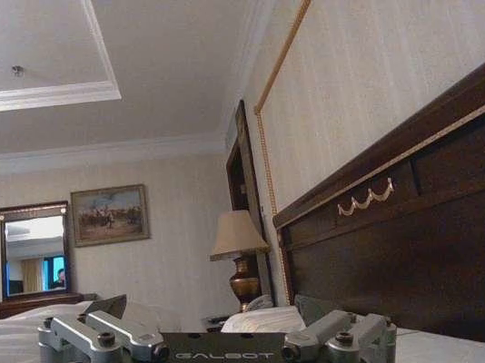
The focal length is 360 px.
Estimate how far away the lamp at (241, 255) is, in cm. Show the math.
Real span ~ 55.0 cm
Opposite edges: (219, 218), (259, 286)
Apparent span = sqrt((259 - 219)**2 + (286 - 218)**2) = 79 px
Distance = focal length * real span / apparent span = 360 * 55.0 / 79 = 250.6 cm
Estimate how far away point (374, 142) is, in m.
1.116
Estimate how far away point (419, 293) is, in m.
0.925
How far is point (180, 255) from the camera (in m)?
3.733
